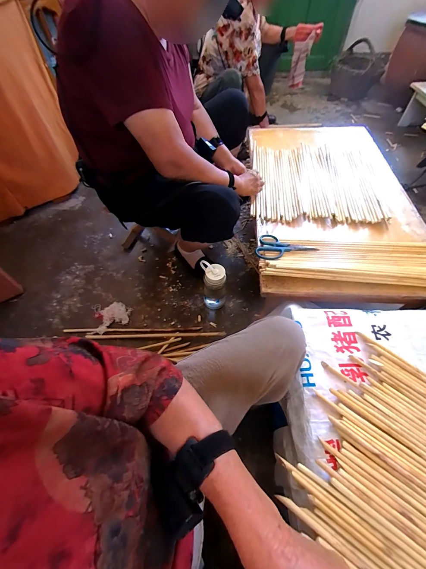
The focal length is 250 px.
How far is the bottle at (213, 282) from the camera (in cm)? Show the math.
Opposite edges: (207, 261), (212, 310)
Actual size: about 17.2 cm
Apparent size = sqrt((212 - 207)^2 + (310 - 261)^2) = 49 px
Depth = focal length * actual size / apparent size = 250 * 17.2 / 49 = 87.8 cm
